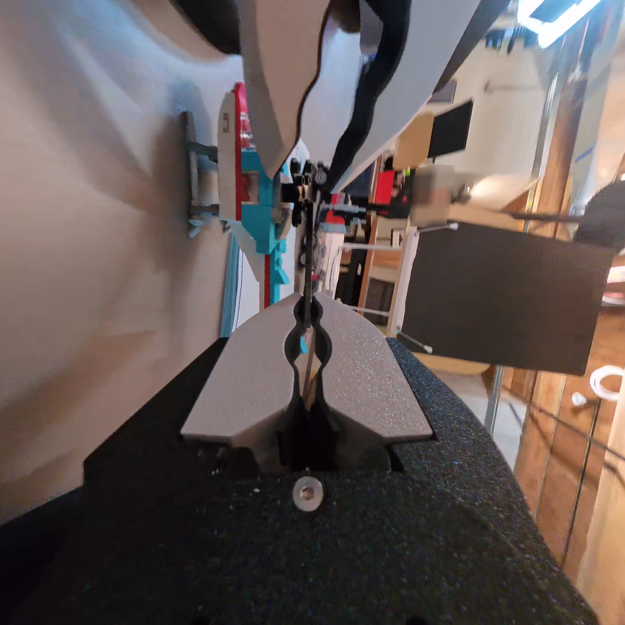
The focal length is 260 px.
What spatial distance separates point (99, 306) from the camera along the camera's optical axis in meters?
0.099

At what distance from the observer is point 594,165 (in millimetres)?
2559

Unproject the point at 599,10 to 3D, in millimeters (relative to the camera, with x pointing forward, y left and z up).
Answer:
(2967, -3246, 3416)

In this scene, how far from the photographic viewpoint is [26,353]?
0.262 ft

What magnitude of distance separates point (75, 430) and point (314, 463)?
111 millimetres

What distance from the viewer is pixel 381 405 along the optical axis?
7.2 centimetres

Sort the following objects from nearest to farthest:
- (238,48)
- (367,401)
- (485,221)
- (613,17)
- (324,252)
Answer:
(367,401)
(238,48)
(324,252)
(485,221)
(613,17)

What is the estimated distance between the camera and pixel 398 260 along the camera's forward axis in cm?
270.4

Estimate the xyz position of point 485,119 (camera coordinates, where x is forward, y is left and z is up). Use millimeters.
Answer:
(4222, -2791, 3100)

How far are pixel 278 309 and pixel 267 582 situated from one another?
0.274 feet

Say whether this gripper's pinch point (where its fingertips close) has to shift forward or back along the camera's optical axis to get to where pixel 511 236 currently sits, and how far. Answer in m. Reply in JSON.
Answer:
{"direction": "forward", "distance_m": 0.397}

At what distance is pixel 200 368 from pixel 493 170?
5596 millimetres

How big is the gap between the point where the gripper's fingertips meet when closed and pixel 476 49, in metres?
6.366

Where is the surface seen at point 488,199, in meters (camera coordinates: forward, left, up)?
(4.804, -3.217, 2.072)

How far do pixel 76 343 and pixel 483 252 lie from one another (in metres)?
0.639

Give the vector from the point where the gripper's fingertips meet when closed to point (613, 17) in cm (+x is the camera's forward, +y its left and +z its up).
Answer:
(249.2, -302.4, 295.6)

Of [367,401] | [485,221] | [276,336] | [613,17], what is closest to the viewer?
[367,401]

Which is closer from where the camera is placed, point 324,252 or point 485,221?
point 324,252

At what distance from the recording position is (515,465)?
3.778 meters

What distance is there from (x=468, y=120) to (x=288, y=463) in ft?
6.750

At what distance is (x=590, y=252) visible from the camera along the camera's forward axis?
1.831ft

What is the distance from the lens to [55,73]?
7.5 cm

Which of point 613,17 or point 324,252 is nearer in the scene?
point 324,252

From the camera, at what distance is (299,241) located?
326 millimetres

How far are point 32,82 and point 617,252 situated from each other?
1.942 m

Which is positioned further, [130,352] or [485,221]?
[485,221]

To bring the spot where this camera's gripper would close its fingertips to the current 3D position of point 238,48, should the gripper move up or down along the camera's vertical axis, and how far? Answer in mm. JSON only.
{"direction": "up", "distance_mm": 129}
